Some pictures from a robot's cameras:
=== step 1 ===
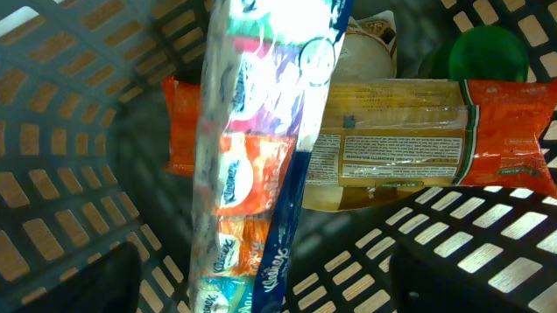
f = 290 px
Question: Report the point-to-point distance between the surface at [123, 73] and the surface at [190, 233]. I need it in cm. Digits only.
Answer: 15.4

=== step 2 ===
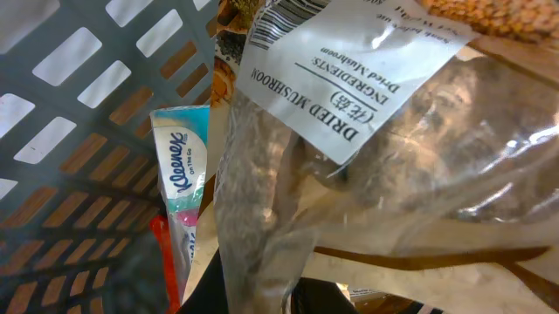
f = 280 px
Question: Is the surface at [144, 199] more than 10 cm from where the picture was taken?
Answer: Yes

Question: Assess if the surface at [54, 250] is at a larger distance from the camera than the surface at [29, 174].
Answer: Yes

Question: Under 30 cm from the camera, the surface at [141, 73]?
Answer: Yes

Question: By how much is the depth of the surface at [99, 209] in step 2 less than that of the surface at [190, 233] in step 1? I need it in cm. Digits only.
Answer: 7.2

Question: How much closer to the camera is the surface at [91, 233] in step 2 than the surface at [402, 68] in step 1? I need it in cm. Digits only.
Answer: 8.1

